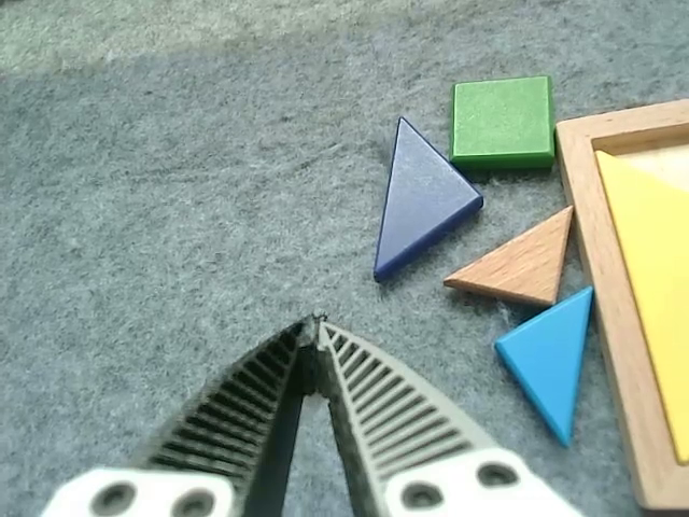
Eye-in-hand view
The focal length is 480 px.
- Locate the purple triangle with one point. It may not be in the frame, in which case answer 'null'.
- (422, 200)
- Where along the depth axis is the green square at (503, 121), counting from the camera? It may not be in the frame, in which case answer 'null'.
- 6.7 inches from the camera.
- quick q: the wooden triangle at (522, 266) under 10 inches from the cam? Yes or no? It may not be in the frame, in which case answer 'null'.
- Yes
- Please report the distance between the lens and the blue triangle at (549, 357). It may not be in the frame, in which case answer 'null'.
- 5.5 inches, roughly.
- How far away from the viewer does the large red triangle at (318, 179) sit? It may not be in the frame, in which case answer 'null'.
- null
